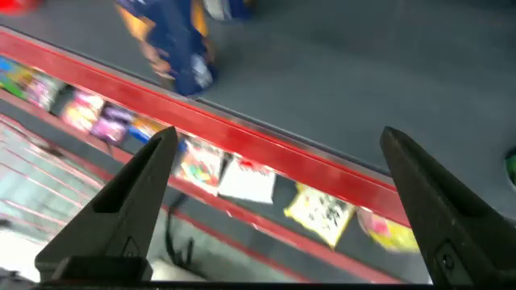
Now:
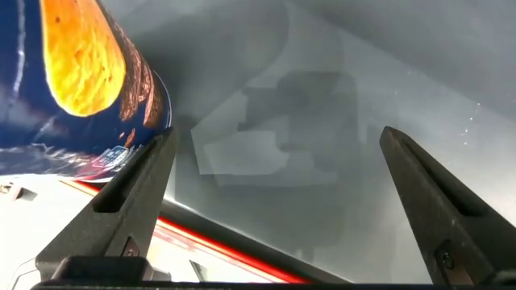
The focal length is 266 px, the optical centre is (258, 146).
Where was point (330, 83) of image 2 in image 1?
[278, 51]
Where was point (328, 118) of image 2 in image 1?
[276, 64]
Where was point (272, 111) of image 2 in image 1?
[246, 63]
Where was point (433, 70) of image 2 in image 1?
[339, 42]
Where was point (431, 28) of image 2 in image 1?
[338, 25]
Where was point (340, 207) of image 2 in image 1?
[282, 101]
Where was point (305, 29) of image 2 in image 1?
[266, 32]
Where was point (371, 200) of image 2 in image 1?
[300, 97]
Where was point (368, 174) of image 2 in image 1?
[298, 86]
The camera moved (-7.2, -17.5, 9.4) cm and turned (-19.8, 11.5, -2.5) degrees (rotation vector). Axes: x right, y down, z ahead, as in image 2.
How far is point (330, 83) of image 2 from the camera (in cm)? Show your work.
Match in image 1: (278, 51)
Lens distortion: small
Corrected for the turn = (278, 51) rotated by (19.8, -11.5, 2.5) degrees = (230, -74)
Shift in y = -74 - 83 = -157 px
Pixels from centre = -74 - 146 = -220 px
Depth = (focal length * move down - pixels from centre * move ahead) / shift = (266 * (-17.5) - (-220) * 9.4) / (-157) = (-4655 - (-2068)) / (-157) = -2587 / (-157) = 16.5 cm
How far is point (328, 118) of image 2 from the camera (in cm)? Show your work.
Match in image 1: (276, 64)
Lens distortion: small
Corrected for the turn = (276, 64) rotated by (19.8, -11.5, 2.5) degrees = (227, -55)
Shift in y = -55 - 118 = -173 px
Pixels from centre = -55 - 146 = -201 px
Depth = (focal length * move down - pixels from centre * move ahead) / shift = (266 * (-17.5) - (-201) * 9.4) / (-173) = (-4655 - (-1889.4)) / (-173) = -2765.6 / (-173) = 16.0 cm
